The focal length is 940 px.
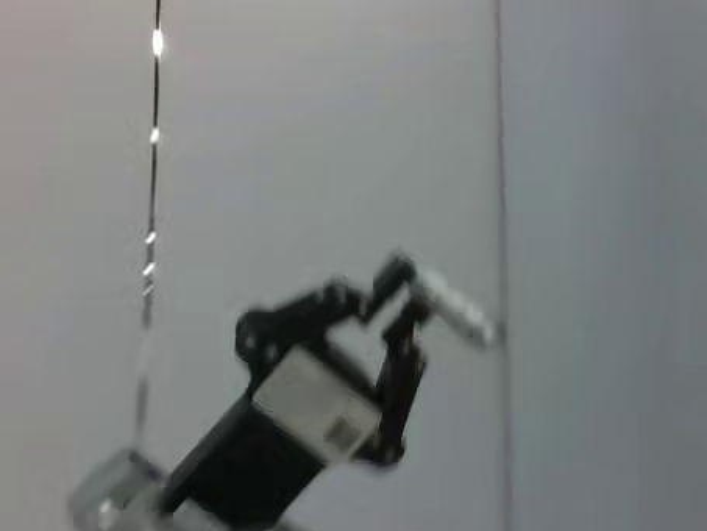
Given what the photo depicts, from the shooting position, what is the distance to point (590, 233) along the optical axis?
851 mm

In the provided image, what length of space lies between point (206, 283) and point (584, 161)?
0.36 m

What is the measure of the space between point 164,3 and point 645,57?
17.28 inches

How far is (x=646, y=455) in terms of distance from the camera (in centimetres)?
76.9

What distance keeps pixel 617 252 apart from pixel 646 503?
0.21 meters

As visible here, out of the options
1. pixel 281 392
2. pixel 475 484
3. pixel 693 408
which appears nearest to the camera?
pixel 281 392

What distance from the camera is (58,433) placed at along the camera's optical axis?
2.680 ft

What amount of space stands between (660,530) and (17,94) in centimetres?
65.5

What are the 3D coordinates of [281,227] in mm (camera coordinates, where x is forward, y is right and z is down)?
(908, -69, -37)

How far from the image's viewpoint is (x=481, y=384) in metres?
0.95

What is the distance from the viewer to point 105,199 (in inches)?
33.74

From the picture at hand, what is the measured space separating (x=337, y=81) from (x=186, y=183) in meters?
0.19

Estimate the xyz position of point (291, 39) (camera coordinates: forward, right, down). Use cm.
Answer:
(93.7, -6.1, -22.1)

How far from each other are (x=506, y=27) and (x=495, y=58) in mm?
33

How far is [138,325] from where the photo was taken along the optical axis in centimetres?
85.0

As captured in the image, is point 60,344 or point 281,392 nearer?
point 281,392

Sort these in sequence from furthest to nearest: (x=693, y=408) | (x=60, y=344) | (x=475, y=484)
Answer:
(x=475, y=484)
(x=60, y=344)
(x=693, y=408)

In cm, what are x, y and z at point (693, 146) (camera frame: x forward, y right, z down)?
(73.6, 26.5, -9.3)

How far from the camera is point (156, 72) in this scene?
89.0 cm

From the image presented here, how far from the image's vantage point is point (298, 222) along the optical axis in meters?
0.91

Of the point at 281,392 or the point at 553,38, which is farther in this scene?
the point at 553,38

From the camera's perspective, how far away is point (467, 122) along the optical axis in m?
0.99

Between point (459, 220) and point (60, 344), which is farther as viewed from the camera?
point (459, 220)
